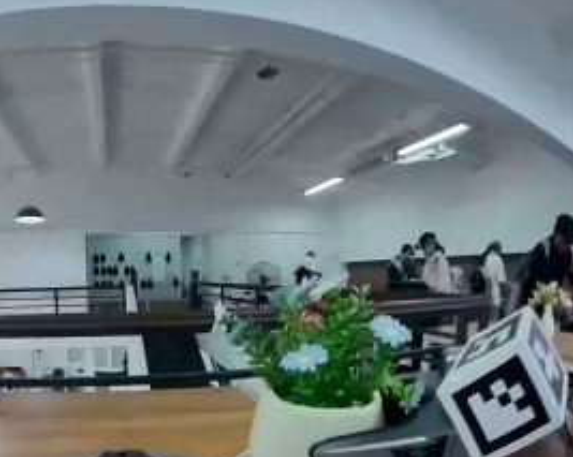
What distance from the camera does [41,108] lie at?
3.81 meters

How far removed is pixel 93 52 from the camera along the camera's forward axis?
3.17 m

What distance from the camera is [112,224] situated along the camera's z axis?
632.7cm

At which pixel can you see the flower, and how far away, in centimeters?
(331, 382), 28.4 centimeters

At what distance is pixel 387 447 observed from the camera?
0.23 m

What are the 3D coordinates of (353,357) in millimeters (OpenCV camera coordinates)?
(64, 109, 292)

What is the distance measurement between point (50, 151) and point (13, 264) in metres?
2.64

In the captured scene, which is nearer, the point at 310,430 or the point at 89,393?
the point at 310,430

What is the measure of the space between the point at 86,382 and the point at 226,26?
5.196 ft

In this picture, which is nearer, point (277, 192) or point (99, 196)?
point (99, 196)

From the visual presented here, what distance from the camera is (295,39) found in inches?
61.16

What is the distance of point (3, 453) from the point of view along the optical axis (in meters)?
0.36

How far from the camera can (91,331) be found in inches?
35.31

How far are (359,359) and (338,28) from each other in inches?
66.00

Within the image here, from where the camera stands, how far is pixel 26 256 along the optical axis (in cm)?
530.6

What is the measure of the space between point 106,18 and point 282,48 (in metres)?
0.82

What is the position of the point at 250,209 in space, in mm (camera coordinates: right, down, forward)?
(-829, -461, 7884)

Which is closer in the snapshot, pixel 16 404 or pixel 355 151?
pixel 16 404
